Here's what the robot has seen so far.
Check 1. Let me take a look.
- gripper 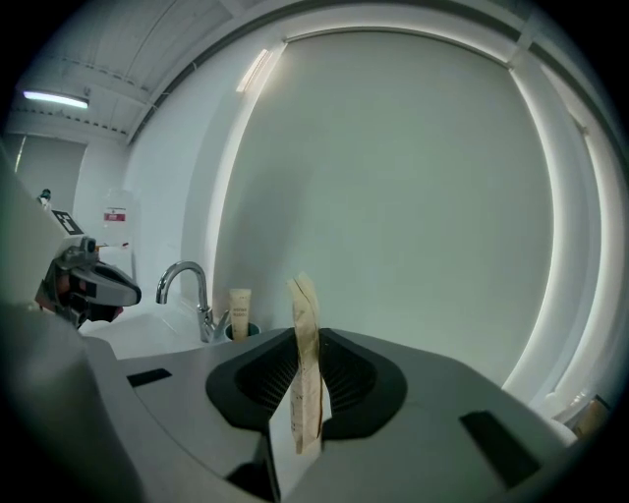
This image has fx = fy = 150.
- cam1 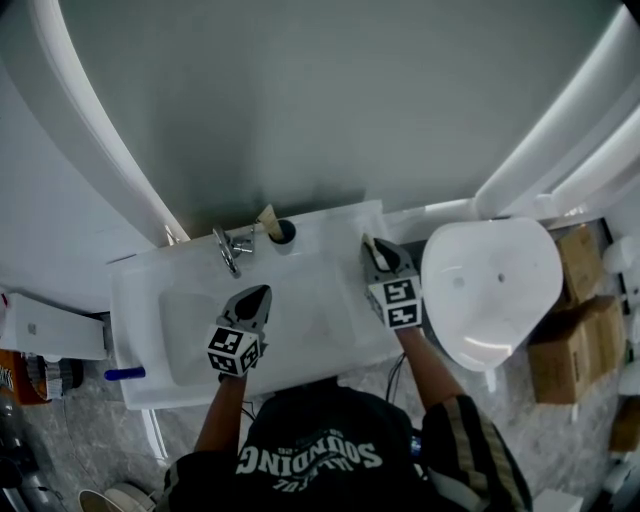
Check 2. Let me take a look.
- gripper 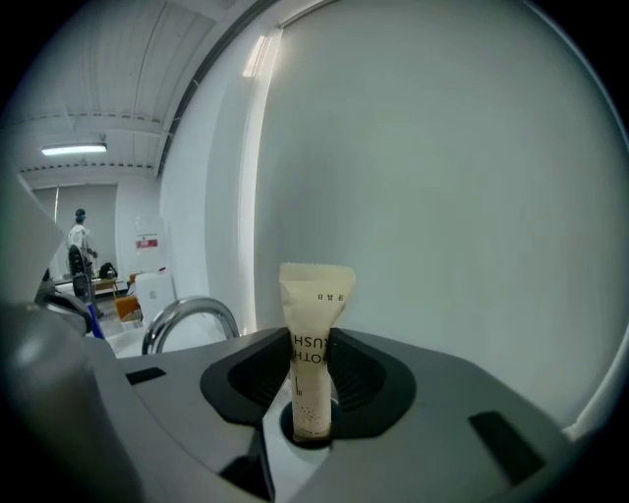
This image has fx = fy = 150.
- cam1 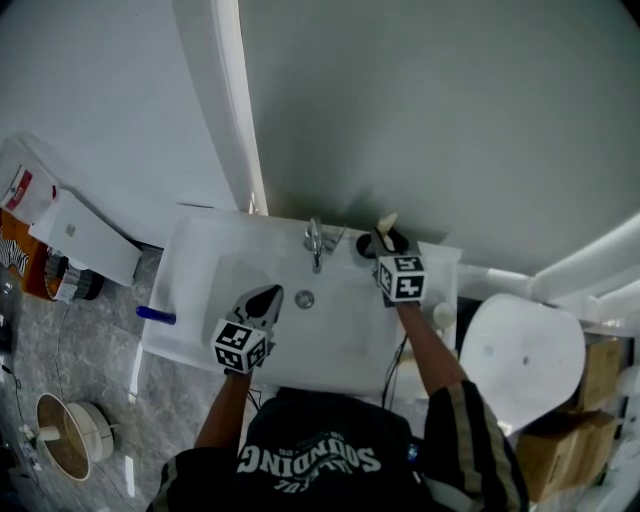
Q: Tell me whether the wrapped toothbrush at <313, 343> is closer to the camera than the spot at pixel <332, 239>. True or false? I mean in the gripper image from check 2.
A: True.
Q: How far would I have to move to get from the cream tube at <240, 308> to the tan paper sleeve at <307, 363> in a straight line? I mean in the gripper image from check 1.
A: ~0.257 m
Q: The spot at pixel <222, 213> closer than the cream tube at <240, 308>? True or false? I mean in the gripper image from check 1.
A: False.
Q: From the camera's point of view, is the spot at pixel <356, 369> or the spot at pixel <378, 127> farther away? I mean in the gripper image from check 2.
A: the spot at pixel <378, 127>
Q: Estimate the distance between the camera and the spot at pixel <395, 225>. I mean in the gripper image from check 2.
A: About 0.244 m from the camera.
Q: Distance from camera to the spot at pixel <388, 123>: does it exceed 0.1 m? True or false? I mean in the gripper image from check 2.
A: True.
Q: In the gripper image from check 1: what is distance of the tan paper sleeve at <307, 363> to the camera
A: 0.099 m.
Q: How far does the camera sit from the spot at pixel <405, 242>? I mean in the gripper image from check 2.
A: The spot at pixel <405, 242> sits about 0.238 m away.
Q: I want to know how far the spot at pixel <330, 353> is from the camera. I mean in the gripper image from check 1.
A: Approximately 0.086 m.
